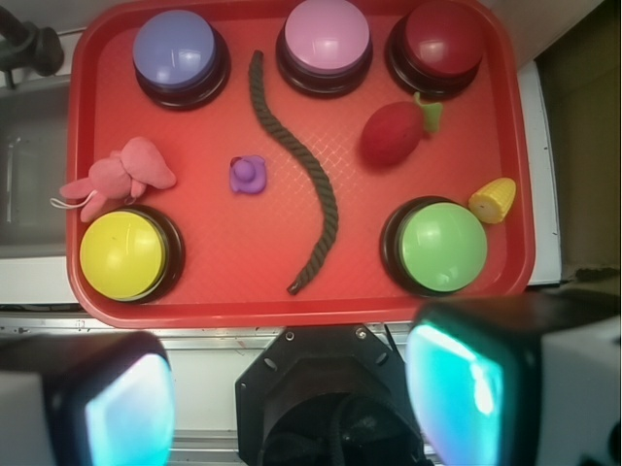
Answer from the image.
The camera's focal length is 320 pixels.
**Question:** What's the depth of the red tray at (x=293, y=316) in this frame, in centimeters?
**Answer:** Close to 26.7 cm.

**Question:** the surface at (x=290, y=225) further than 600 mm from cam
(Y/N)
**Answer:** N.

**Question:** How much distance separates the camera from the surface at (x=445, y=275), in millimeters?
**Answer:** Approximately 249 mm.

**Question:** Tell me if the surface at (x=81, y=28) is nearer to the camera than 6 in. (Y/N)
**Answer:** N.

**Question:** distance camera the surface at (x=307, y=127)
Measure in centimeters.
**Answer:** Close to 28.6 cm.

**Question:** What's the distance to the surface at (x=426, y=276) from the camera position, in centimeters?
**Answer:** It's roughly 25.0 cm from the lens.

